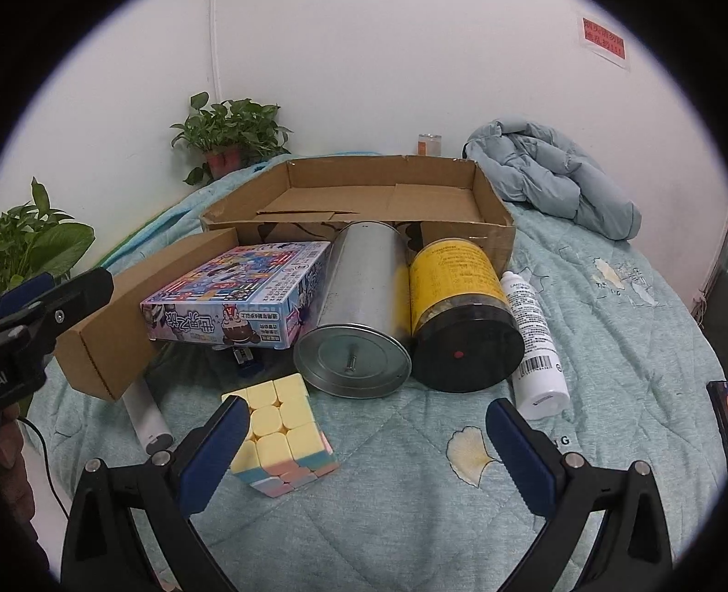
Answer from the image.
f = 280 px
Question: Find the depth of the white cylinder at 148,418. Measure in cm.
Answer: 17.2 centimetres

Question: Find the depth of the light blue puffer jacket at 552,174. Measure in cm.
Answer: 44.8 centimetres

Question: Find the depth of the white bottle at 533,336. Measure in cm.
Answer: 20.8 centimetres

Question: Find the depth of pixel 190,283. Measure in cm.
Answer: 19.8 centimetres

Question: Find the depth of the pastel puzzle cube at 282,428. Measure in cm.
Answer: 13.5 centimetres

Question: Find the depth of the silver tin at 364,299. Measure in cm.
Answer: 18.1 centimetres

